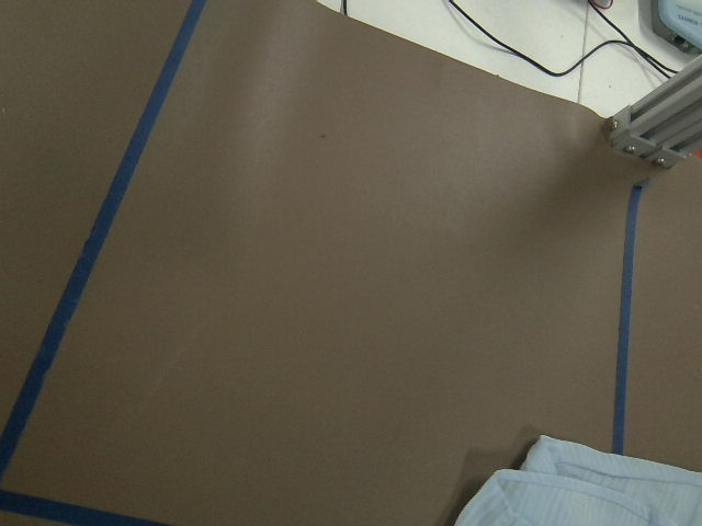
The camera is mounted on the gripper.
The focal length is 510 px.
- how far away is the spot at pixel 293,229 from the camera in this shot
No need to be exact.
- 360 mm
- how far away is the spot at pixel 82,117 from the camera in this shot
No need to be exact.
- 341 mm
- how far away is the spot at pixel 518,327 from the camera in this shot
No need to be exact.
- 386 mm
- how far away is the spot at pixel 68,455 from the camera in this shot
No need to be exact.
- 289 mm
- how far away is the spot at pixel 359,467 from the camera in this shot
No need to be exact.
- 328 mm
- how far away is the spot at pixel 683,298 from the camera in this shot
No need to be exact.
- 435 mm
